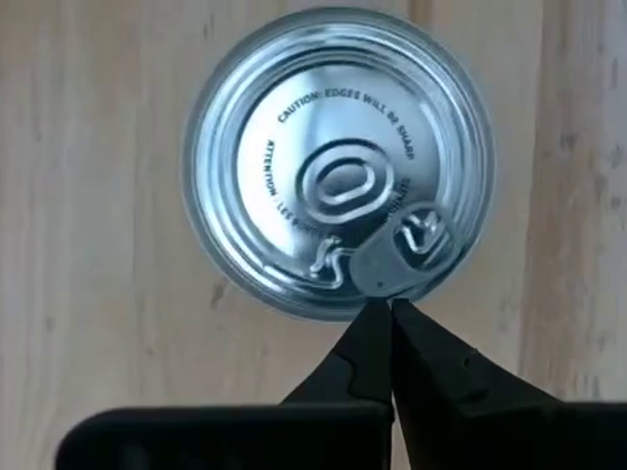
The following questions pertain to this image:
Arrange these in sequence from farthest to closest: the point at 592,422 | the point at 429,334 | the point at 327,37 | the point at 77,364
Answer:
the point at 77,364
the point at 327,37
the point at 429,334
the point at 592,422

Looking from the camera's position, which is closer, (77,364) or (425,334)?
(425,334)

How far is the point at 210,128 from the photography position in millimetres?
131

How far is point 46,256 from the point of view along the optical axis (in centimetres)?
15.3

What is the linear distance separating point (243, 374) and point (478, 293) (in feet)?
0.29

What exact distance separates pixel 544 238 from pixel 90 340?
0.533 feet

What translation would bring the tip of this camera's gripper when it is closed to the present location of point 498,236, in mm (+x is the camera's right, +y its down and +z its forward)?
(45, -20, 34)

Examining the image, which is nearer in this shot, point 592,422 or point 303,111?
point 592,422

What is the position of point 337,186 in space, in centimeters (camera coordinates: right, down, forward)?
(0.8, -1.5, 12.8)

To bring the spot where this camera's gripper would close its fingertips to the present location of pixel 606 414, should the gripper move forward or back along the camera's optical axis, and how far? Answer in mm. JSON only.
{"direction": "back", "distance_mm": 75}

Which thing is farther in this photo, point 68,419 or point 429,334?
point 68,419

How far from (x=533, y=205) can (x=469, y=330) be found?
0.05m

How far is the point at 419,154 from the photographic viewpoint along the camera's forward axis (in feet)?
0.43

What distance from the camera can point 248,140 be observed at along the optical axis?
130 millimetres

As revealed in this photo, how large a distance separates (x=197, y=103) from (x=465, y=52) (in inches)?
3.60

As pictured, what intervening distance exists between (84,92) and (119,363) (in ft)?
0.31

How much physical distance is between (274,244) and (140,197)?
0.176 ft

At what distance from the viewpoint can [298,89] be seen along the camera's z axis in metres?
0.13

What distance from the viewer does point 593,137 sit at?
0.454 ft

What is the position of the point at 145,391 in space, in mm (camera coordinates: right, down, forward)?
(-59, 55, 153)

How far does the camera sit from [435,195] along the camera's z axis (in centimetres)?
13.1

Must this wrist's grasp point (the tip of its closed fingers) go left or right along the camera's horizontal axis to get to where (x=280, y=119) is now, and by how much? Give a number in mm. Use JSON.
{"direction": "left", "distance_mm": 29}

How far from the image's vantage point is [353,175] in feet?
0.42

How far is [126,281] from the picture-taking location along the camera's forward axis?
151mm

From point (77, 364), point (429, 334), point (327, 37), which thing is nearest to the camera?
point (429, 334)

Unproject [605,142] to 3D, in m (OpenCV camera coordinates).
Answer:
(0.102, -0.032, 0.138)

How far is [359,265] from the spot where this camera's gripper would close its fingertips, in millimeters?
21
